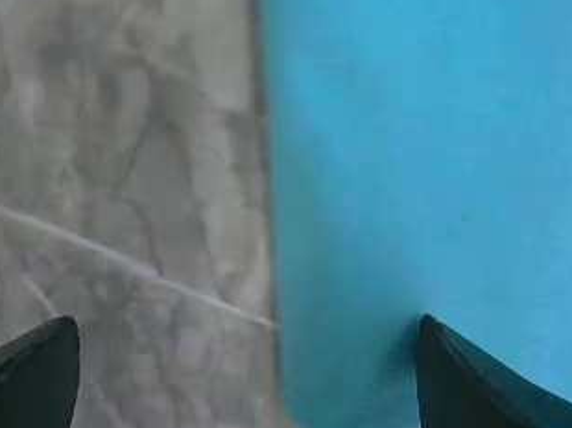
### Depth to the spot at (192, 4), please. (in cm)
14

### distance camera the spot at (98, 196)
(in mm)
150

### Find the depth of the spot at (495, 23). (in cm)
14

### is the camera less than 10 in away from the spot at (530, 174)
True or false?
True.

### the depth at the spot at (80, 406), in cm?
16

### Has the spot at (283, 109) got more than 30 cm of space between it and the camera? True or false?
False.

